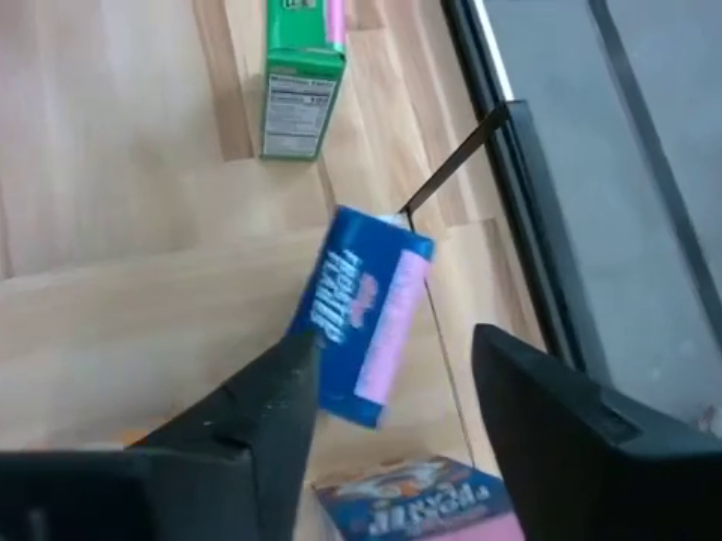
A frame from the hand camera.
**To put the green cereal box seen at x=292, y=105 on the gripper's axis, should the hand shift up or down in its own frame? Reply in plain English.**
In the gripper's own frame, pointing straight at the green cereal box seen at x=292, y=105 requires the gripper to move up.

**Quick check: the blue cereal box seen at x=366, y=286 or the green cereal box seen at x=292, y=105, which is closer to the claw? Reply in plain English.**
Weighing the blue cereal box seen at x=366, y=286 against the green cereal box seen at x=292, y=105, the one closer to the hand is the blue cereal box.

